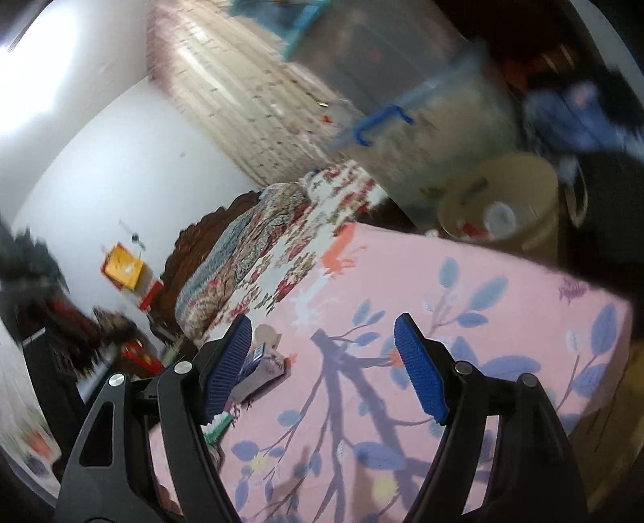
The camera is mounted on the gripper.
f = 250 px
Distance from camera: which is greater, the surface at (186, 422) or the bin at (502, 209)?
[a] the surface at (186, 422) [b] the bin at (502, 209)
b
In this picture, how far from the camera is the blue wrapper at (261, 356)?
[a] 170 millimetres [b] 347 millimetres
b
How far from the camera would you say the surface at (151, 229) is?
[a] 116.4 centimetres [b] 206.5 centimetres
b
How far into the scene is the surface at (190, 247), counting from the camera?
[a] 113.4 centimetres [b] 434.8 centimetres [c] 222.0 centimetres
c
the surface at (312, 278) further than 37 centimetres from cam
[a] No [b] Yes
b
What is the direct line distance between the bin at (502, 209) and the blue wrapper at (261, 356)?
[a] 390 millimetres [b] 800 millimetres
a
